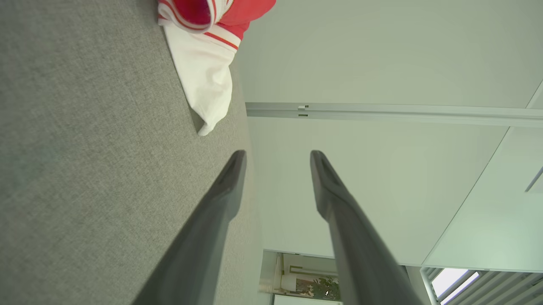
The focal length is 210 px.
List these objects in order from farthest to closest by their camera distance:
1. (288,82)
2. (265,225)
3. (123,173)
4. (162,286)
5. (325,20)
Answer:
1. (265,225)
2. (288,82)
3. (325,20)
4. (123,173)
5. (162,286)

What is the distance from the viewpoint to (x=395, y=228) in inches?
40.80

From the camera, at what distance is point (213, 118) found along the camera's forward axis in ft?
0.77

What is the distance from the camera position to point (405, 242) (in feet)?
3.55

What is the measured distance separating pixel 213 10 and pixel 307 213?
1.09 meters

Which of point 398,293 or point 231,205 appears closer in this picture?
point 398,293

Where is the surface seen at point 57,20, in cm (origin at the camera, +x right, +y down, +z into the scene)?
(-11.2, -6.6, 10.1)

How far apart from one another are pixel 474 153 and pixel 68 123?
108.2cm

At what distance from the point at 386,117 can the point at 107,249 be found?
0.82 m

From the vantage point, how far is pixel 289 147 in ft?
2.91

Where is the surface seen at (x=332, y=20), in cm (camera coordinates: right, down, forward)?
(17.9, -36.7, 59.7)

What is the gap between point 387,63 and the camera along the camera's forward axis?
0.64 meters

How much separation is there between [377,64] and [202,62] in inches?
24.06

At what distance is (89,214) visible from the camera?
12.6cm

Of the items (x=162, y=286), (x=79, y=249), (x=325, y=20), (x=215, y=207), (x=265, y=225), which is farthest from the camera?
(x=265, y=225)

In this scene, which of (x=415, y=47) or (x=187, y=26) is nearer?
(x=187, y=26)

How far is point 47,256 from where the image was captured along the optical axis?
10.6 centimetres

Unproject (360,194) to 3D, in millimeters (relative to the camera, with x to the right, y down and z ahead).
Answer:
(412, 222, 957)

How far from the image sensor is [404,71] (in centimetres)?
64.7

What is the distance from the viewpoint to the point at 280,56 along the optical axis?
0.68m

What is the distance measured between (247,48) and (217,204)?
2.280ft

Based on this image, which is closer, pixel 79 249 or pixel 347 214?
pixel 347 214

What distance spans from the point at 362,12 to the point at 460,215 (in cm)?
98.9
